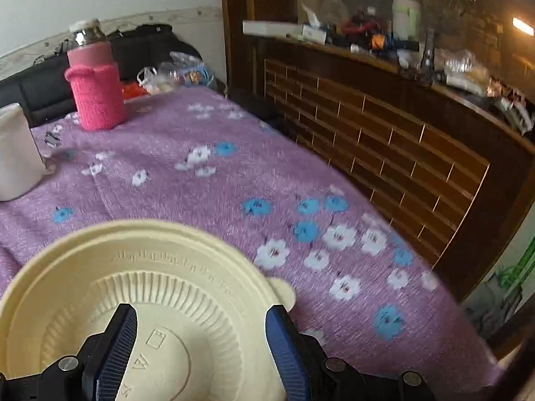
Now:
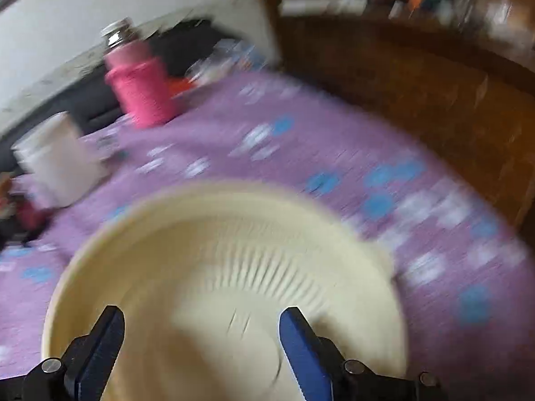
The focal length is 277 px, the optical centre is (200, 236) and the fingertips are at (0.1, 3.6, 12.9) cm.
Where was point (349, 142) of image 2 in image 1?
[284, 173]
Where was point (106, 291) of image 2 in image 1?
[51, 295]
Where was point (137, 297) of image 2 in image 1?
[76, 303]
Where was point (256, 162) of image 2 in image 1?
[197, 180]
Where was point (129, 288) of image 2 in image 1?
[71, 295]
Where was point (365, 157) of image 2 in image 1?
[298, 188]
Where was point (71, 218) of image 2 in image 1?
[13, 213]
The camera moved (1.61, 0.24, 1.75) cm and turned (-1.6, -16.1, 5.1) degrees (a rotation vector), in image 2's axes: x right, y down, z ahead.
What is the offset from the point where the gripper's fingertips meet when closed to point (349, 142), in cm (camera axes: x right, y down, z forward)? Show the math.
Same point in image 1: (284, 173)
Lens distortion: too large to triangulate
Depth ≈ 21.8 cm
Right of the camera ≈ 13.7 cm
Down from the camera ≈ -8.7 cm
Offset = (right, down, depth) − fingertips = (13.7, -8.7, 21.8) − (0.1, 3.6, 12.9) = (13.6, -12.3, 8.9) cm
Is that point where the fingertips would close? no
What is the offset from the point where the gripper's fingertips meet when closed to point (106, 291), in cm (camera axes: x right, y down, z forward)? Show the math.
Same point in image 1: (51, 295)
Lens distortion: too large to triangulate
Depth ≈ 14.3 cm
Right of the camera ≈ -5.1 cm
Down from the camera ≈ 3.0 cm
Offset = (right, down, depth) − fingertips = (-5.1, 3.0, 14.3) − (0.1, 3.6, 12.9) = (-5.2, -0.6, 1.4) cm
Is that point where the fingertips would close? no
